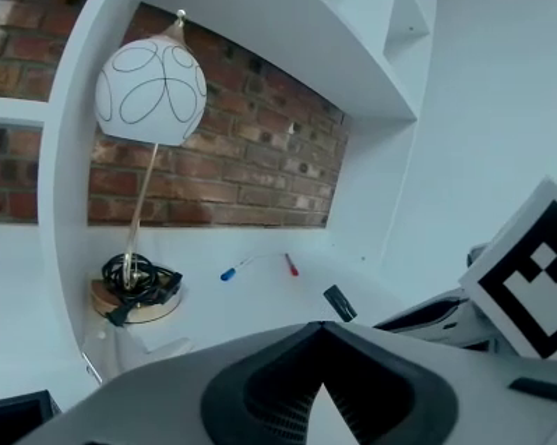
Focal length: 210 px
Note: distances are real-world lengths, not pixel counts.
Determine the distance from point column 331, row 88 to point column 215, row 129. A rough figure will do.
Answer: Approx. 33 centimetres
In terms of depth, which comes first from the camera: point column 335, row 32 or point column 383, row 302?
Answer: Point column 335, row 32
From the camera's point of view, which is nearer: point column 314, row 317 or point column 455, row 120?
Answer: Point column 314, row 317
Depth to point column 244, row 308, please. A rough figure will do.
Answer: Approx. 36 centimetres
Can you estimate how far point column 383, row 302 is from point column 314, row 317? A rough figure will do.
Answer: Approx. 21 centimetres
